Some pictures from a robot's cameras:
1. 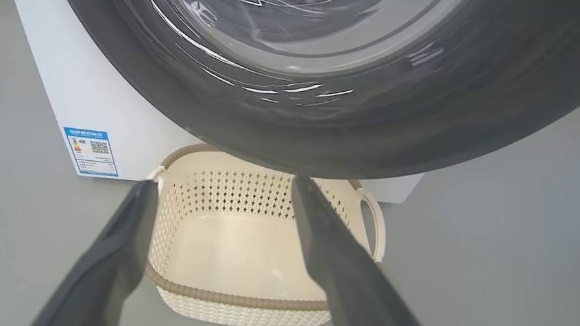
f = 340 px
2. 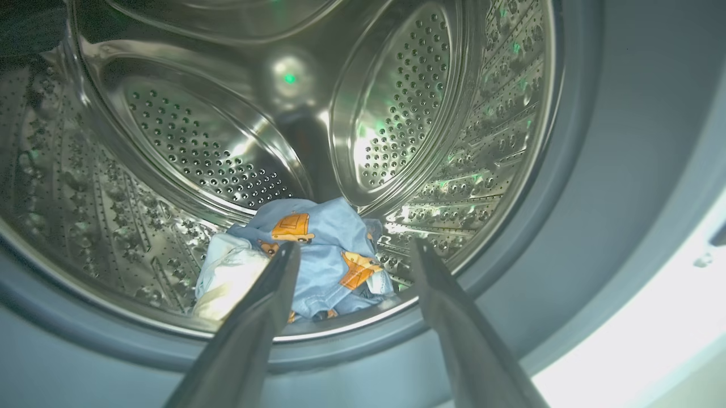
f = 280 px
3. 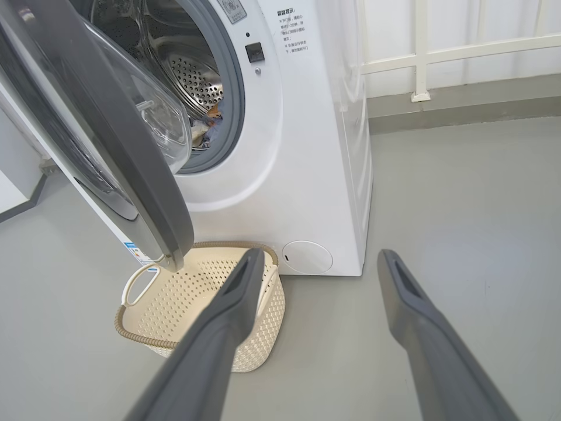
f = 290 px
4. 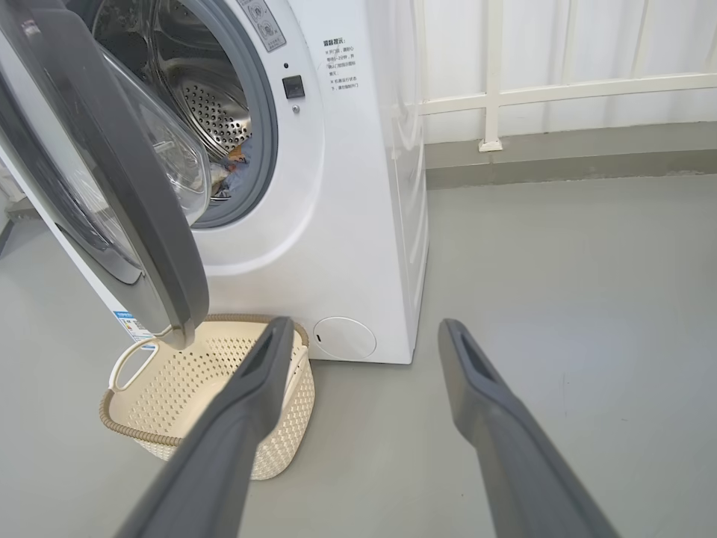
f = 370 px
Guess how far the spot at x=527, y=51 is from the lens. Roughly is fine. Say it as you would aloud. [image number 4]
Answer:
one thousand thirty-six millimetres
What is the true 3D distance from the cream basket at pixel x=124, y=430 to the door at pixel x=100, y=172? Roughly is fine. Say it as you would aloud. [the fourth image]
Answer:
three hundred eighty-eight millimetres
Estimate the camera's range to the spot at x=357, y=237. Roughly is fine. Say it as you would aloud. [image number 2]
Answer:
two hundred fifty-nine millimetres
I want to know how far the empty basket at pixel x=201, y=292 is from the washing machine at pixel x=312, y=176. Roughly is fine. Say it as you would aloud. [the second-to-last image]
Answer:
four hundred eleven millimetres
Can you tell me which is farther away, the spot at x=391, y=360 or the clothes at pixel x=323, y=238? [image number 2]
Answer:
the clothes at pixel x=323, y=238
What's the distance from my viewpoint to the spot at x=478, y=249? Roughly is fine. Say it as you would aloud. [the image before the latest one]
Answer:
five hundred fifty-eight millimetres
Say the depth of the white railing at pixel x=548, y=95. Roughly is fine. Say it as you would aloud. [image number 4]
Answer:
one thousand sixty-four millimetres
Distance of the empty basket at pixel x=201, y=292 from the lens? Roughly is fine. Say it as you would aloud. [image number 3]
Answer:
six hundred eighty-five millimetres
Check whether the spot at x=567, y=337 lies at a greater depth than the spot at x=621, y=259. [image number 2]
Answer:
yes
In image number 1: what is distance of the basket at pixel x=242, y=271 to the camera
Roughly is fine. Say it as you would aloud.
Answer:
five hundred ten millimetres
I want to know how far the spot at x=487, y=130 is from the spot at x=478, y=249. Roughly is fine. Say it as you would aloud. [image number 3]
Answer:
six hundred twenty-one millimetres
